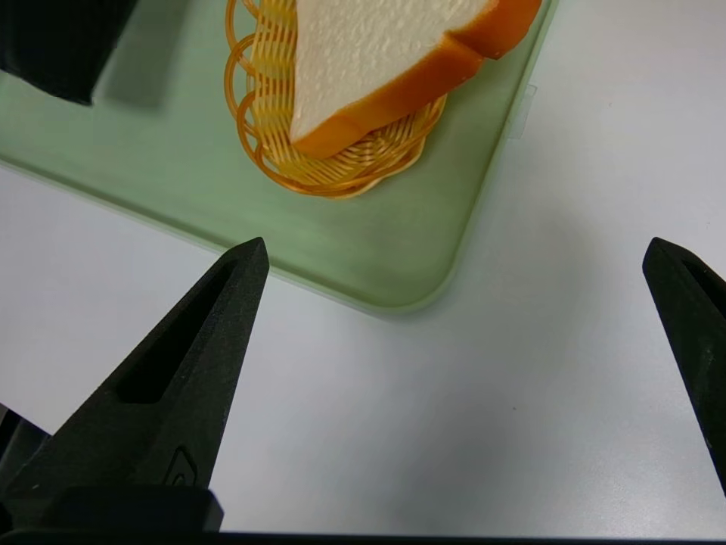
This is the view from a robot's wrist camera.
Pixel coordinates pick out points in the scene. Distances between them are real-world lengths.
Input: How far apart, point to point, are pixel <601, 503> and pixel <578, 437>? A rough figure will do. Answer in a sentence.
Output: Taking depth into account, pixel <601, 503> and pixel <578, 437> are 3 centimeters apart.
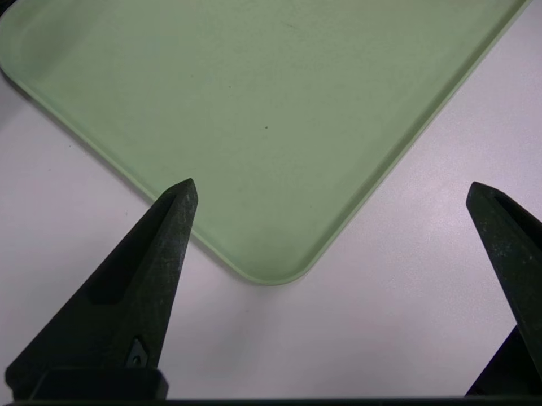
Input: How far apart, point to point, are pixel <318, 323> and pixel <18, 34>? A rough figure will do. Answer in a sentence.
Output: Taking depth into account, pixel <318, 323> and pixel <18, 34> are 29 centimeters apart.
